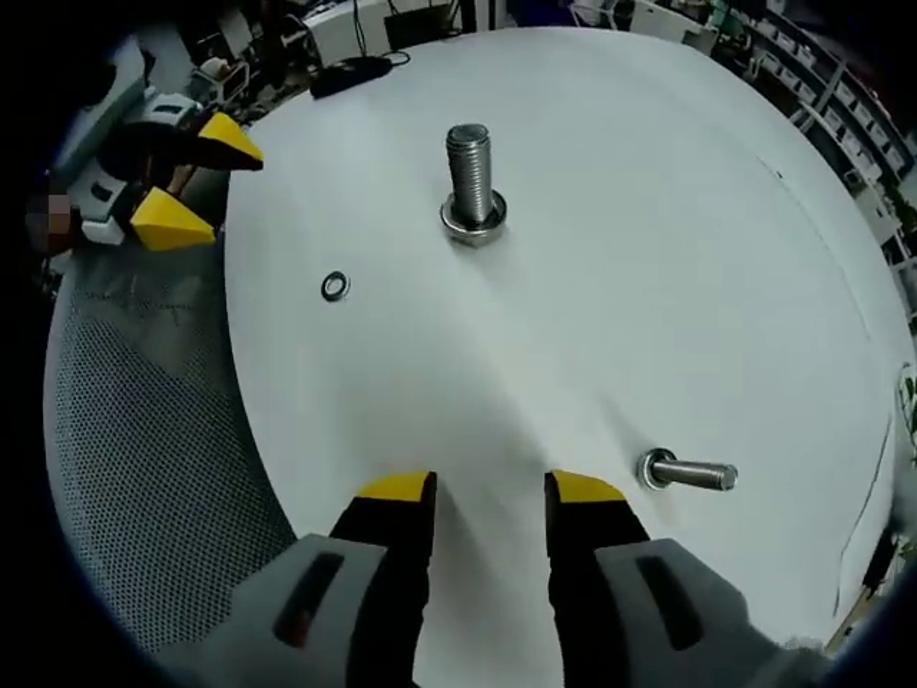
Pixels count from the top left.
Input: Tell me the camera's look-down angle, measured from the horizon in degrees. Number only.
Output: 72
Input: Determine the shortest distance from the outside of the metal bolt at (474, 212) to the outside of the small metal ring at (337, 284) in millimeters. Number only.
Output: 64
